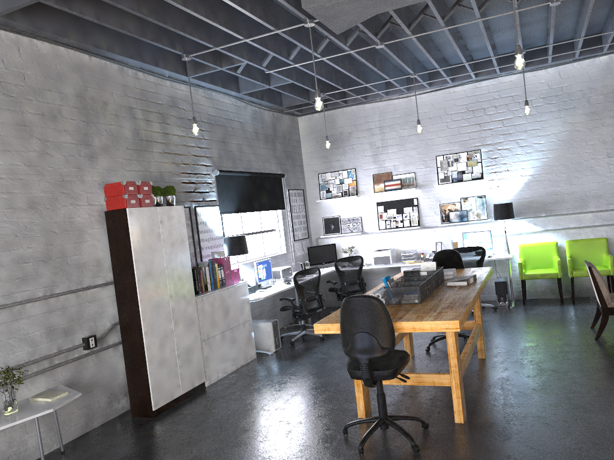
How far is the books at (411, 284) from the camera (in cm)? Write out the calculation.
Endpoints: (398, 283), (422, 283)
Real size ≈ 22.9 cm
Size in the image = 422 − 398 = 24 px
Focal length ≈ 530 px
Distance = focal length × real size ÷ size in the image = 530 × 22.9 ÷ 24 = 505.7 cm
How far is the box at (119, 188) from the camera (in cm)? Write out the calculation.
Endpoints: (104, 190), (138, 187)
Real size ≈ 33.4 cm
Size in the image = √((138 − 104)² + (190 − 187)²) = 34 px
Distance = focal length × real size ÷ size in the image = 530 × 33.4 ÷ 34 = 520.6 cm
